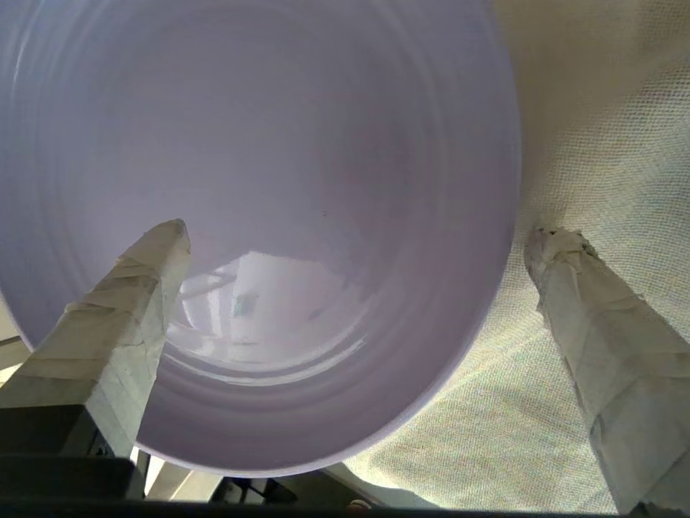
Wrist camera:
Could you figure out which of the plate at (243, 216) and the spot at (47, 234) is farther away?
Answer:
the spot at (47, 234)
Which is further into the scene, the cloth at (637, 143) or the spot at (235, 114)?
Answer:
the spot at (235, 114)
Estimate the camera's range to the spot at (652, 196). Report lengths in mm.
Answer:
101 mm
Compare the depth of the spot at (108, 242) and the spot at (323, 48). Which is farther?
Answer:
the spot at (108, 242)
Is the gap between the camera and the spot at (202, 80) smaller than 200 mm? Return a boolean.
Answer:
true
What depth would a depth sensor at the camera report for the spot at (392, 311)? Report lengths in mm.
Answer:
133 mm
